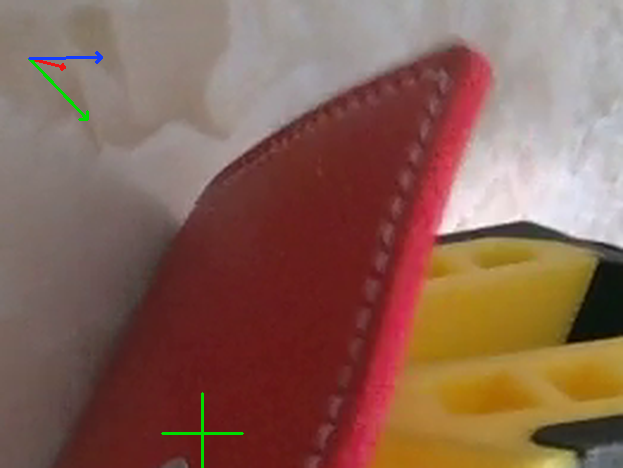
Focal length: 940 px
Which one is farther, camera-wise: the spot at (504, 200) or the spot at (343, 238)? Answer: the spot at (504, 200)
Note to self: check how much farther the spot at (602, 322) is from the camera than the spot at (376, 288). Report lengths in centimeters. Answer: 5.8 centimetres
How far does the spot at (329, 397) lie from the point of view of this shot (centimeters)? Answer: 8.9 centimetres
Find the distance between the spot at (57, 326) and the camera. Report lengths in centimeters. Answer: 14.0 centimetres
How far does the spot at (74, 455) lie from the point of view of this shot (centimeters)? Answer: 13.9 centimetres
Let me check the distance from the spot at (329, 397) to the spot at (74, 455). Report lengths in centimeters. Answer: 6.5 centimetres
